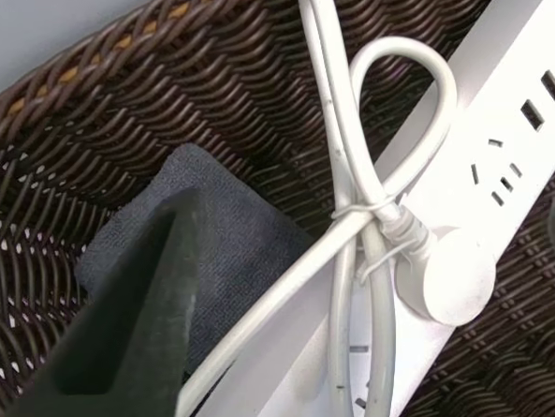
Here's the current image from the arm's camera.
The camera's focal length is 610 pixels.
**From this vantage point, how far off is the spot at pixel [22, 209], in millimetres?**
about 226 millimetres

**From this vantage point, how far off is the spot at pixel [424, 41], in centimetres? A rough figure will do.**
about 25 centimetres

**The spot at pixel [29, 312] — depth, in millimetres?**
about 215 millimetres

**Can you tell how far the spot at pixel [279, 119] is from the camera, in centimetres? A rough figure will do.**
about 26 centimetres

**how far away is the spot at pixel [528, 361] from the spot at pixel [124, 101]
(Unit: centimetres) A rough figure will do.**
about 18 centimetres

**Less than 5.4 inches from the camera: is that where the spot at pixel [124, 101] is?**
no

